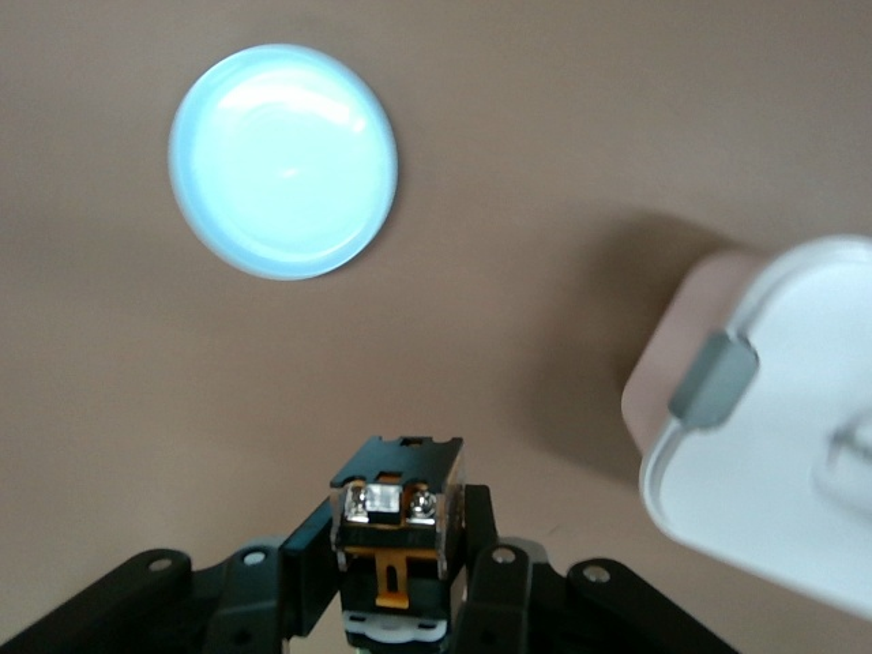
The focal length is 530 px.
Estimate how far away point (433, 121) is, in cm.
44.5
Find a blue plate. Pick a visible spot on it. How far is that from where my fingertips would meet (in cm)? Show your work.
Where the fingertips would meet: pixel (407, 532), depth ≈ 16.4 cm
Blue plate: pixel (282, 149), depth ≈ 44.7 cm
Forward = object depth - fingertip depth = 44.7 - 16.4 = 28.3 cm
Right of the fingertips ≈ -12.4 cm
Down from the fingertips ≈ -21.8 cm
Total distance = √(forward² + right² + down²) = √(28.3² + (-12.4)² + (-21.8)²) = 37.8 cm
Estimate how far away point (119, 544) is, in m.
0.580
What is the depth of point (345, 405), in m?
0.525
